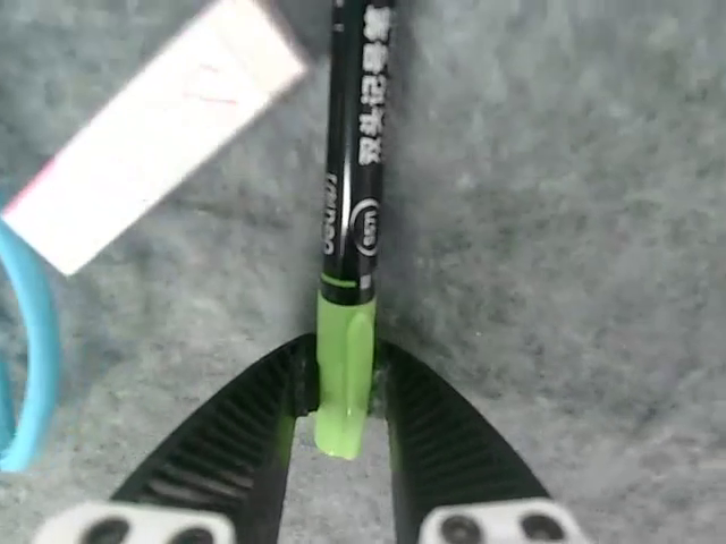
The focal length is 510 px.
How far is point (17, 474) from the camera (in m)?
0.140
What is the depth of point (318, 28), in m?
0.089
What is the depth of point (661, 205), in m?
0.101
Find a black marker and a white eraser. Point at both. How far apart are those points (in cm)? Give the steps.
Black marker: pixel (351, 160), depth: about 9.2 cm
White eraser: pixel (152, 141), depth: about 8.7 cm
Difference across the image: about 3.3 cm
Depth difference = 9.2 - 8.7 = 0.5 cm
Straight-line distance = sqrt(difference across the image^2 + depth difference^2) = sqrt(3.3^2 + 0.5^2) = 3.3 cm
